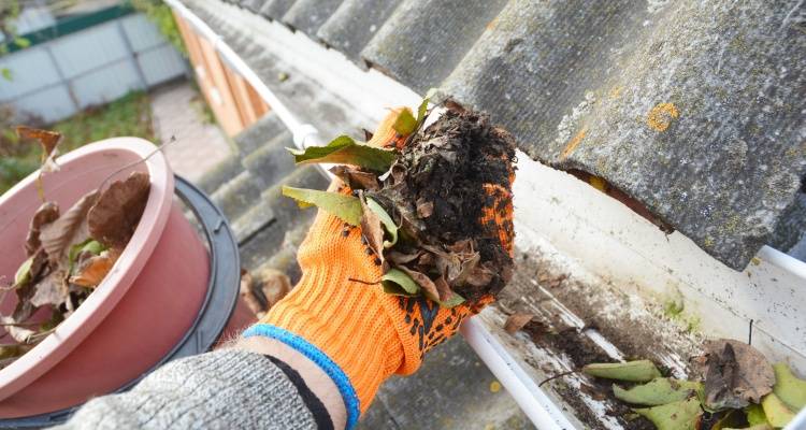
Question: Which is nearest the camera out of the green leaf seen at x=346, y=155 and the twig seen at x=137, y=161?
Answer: The green leaf

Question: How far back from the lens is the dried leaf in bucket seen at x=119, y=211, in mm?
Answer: 541 millimetres

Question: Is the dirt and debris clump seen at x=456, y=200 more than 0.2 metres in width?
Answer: No

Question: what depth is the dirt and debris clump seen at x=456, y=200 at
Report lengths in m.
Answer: 0.388 metres

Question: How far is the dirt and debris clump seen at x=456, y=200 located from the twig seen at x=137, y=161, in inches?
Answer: 12.4 inches

